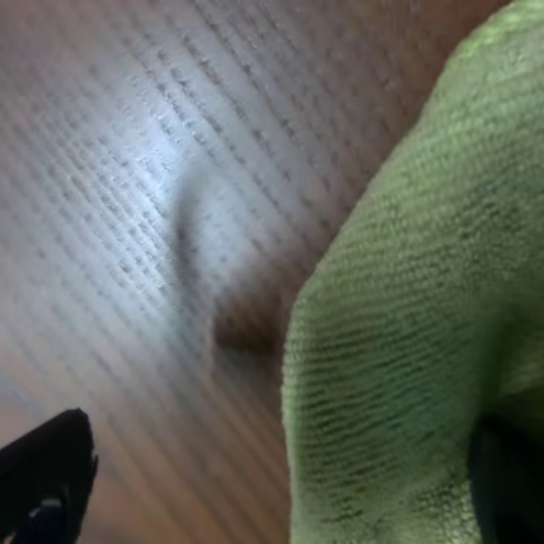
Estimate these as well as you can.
Check whether the end effector's approach axis comes within 0.02 m of the cloth at 534,289. No.
Where along the depth axis is the cloth at 534,289, counting from the camera, in m? Answer in a sentence. The depth of the cloth at 534,289 is 0.081 m.
